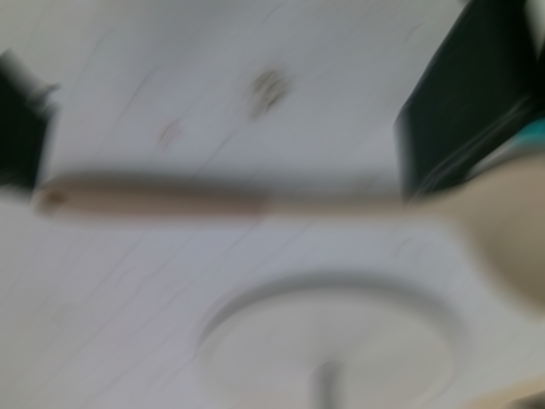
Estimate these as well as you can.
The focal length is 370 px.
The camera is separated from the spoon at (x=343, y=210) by 202 millimetres.
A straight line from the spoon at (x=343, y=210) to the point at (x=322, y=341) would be 129 millimetres long.
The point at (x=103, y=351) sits 319 millimetres from the camera.
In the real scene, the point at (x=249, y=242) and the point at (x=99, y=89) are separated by 122 millimetres, point to point.
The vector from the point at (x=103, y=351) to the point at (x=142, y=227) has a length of 159 millimetres.
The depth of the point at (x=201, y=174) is 207 millimetres.
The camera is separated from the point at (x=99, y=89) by 179 millimetres.
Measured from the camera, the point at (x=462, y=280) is 254 millimetres away.
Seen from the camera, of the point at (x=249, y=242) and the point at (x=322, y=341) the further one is the point at (x=322, y=341).
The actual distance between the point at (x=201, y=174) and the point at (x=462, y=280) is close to 188 millimetres.
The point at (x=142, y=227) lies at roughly 231 millimetres from the camera.
